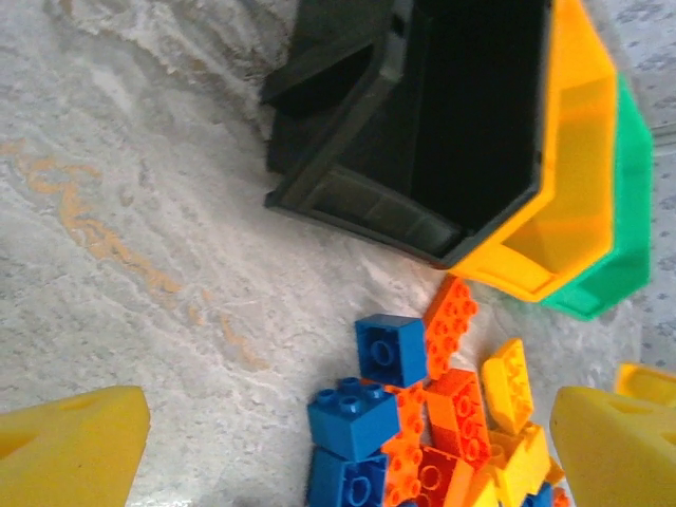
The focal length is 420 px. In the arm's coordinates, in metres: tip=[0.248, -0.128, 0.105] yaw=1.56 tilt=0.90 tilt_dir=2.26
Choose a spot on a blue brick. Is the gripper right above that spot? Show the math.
Blue brick: at (353, 416)
Spot straight below the gripper: (181, 358)
Offset right in the picture ~ 0.066 m
Offset up in the picture ~ -0.029 m
Picture right, in the arm's axes = (cos(yaw), sin(yaw)) = (cos(1.56), sin(1.56)) = (0.011, 1.000)
Picture up, in the arm's axes = (-sin(yaw), cos(yaw)) = (-1.000, 0.011)
Move = offset right * picture right + offset up * picture up = 0.066 * (0.011, 1.000) + (-0.029) * (-1.000, 0.011) = (0.030, 0.066) m
New position = tip + move = (0.248, -0.128) + (0.030, 0.066) = (0.278, -0.062) m
Length of the move = sqrt(0.030**2 + 0.066**2) = 0.072 m
Lined up (within 0.02 m)? 0.072 >= 0.02, so no
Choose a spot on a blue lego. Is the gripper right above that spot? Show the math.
Blue lego: at (341, 483)
Spot straight below the gripper: (181, 358)
Offset right in the picture ~ 0.065 m
Offset up in the picture ~ -0.059 m
Picture right, in the arm's axes = (cos(yaw), sin(yaw)) = (cos(1.56), sin(1.56)) = (0.011, 1.000)
Picture up, in the arm's axes = (-sin(yaw), cos(yaw)) = (-1.000, 0.011)
Move = offset right * picture right + offset up * picture up = 0.065 * (0.011, 1.000) + (-0.059) * (-1.000, 0.011) = (0.060, 0.064) m
New position = tip + move = (0.248, -0.128) + (0.060, 0.064) = (0.308, -0.064) m
Length of the move = sqrt(0.060**2 + 0.064**2) = 0.088 m
Lined up (within 0.02 m)? 0.088 >= 0.02, so no
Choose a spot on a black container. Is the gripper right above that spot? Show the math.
Black container: at (407, 100)
Spot straight below the gripper: (181, 358)
Offset right in the picture ~ 0.132 m
Offset up in the picture ~ 0.143 m
Picture right, in the arm's axes = (cos(yaw), sin(yaw)) = (cos(1.56), sin(1.56)) = (0.011, 1.000)
Picture up, in the arm's axes = (-sin(yaw), cos(yaw)) = (-1.000, 0.011)
Move = offset right * picture right + offset up * picture up = 0.132 * (0.011, 1.000) + 0.143 * (-1.000, 0.011) = (-0.142, 0.134) m
New position = tip + move = (0.248, -0.128) + (-0.142, 0.134) = (0.106, 0.006) m
Length of the move = sqrt((-0.142)**2 + 0.134**2) = 0.195 m
Lined up (within 0.02 m)? 0.195 >= 0.02, so no
